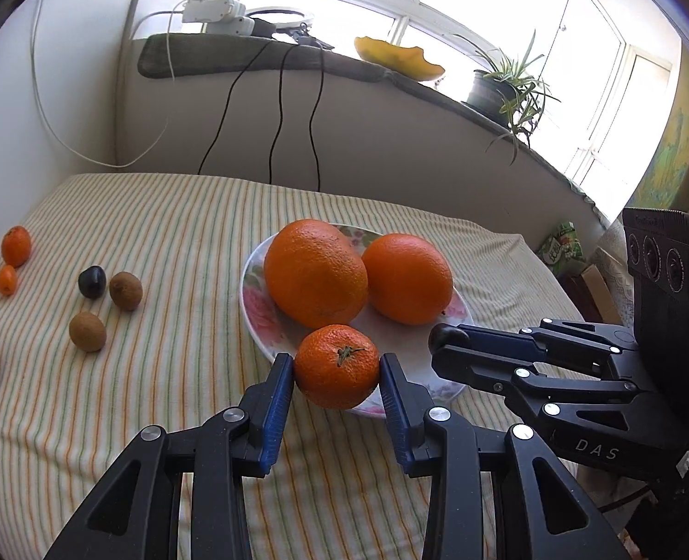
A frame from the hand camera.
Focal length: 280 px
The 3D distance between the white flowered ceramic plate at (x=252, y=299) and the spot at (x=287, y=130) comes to 36.7 cm.
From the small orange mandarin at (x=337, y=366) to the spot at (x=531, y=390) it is 8.3 cm.
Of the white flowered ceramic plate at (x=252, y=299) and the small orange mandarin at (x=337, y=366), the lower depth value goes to the small orange mandarin.
